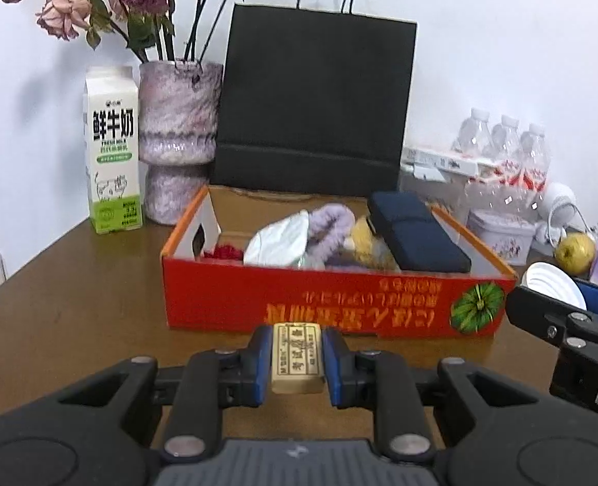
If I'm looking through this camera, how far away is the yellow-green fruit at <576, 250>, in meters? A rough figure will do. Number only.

0.49

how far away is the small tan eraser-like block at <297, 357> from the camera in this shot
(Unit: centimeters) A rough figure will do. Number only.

13

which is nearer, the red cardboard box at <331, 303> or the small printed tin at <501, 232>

red cardboard box

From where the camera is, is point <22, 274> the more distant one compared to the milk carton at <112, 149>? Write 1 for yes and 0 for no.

0

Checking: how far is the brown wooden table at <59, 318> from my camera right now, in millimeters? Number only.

310

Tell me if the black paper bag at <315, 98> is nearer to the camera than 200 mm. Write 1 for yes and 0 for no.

0

